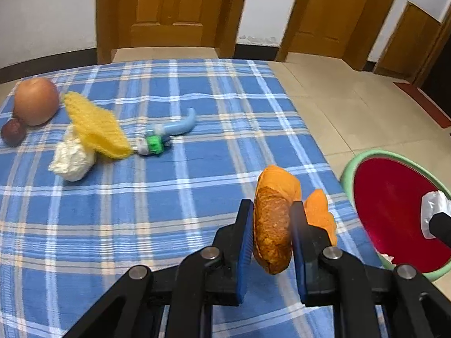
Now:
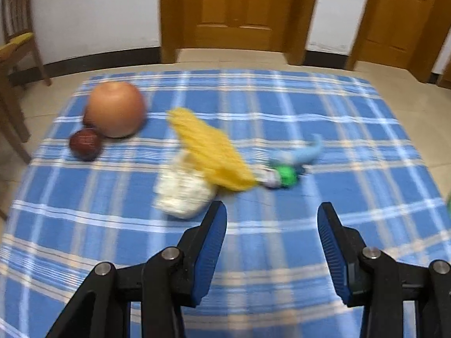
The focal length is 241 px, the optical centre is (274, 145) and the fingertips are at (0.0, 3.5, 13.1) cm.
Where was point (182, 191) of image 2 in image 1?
[67, 156]
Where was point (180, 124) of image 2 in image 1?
[70, 104]
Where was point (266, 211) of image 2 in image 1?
[137, 175]
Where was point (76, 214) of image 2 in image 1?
[4, 188]
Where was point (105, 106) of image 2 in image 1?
[26, 98]
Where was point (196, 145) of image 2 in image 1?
[77, 118]
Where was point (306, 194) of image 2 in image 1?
[175, 160]
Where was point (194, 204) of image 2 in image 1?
[74, 166]
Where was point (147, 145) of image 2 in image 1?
[56, 129]
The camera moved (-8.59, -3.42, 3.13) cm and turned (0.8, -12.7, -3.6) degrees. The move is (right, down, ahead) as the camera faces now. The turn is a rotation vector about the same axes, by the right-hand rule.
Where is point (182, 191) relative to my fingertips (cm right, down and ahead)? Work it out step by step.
Same point in image 1: (67, 156)
Lens distortion: too large to triangulate
Depth ≈ 17.2 cm
Right of the camera ≈ -7.0 cm
Down from the camera ≈ 3.5 cm
From the fingertips = (right, down, depth) − fingertips = (-7.0, 3.5, 17.2) − (0.0, 3.5, 13.1) = (-7.0, 0.0, 4.1) cm
Between the fingers? no
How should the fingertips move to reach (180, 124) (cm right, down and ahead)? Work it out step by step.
Same point in image 1: (70, 104)
Lens distortion: too large to triangulate
Depth ≈ 18.6 cm
Right of the camera ≈ -7.7 cm
Down from the camera ≈ -1.8 cm
From the fingertips = (right, down, depth) − fingertips = (-7.7, -1.8, 18.6) − (0.0, 3.5, 13.1) = (-7.7, -5.3, 5.5) cm
Between the fingers? no
